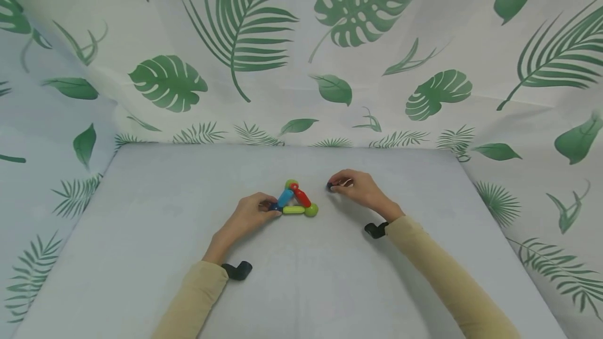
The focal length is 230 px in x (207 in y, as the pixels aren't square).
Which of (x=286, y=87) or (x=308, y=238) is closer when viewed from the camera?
(x=286, y=87)

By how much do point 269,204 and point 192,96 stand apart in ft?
1.096

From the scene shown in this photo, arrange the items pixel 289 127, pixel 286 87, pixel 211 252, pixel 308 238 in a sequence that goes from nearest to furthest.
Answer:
pixel 211 252 < pixel 286 87 < pixel 308 238 < pixel 289 127

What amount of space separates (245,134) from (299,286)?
0.433 metres

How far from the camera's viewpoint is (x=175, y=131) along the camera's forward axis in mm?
597

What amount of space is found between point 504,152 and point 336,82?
0.495 m

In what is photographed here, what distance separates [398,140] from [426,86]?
8.71 inches

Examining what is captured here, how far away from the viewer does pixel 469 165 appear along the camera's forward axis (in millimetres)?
661

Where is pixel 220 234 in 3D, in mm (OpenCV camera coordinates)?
(-136, 137, 431)

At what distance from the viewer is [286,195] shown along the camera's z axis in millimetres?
517

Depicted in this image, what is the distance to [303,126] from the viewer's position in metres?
0.610

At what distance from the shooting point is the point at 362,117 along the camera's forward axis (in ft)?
1.852

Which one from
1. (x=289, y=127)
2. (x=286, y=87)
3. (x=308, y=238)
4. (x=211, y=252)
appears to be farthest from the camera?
(x=289, y=127)

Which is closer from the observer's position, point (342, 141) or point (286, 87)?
point (286, 87)

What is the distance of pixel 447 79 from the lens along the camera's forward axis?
476 mm

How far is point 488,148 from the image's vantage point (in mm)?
610

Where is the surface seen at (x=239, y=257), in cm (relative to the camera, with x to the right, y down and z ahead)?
(-11.3, 20.6, 48.4)

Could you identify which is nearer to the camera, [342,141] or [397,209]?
[397,209]

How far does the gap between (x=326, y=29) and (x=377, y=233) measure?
44.3 centimetres

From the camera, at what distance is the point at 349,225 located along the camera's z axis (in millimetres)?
549

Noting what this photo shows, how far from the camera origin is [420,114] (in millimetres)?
555

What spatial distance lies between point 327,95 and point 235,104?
21.5 centimetres

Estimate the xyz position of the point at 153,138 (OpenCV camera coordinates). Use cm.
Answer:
(-37.7, -9.4, 61.8)
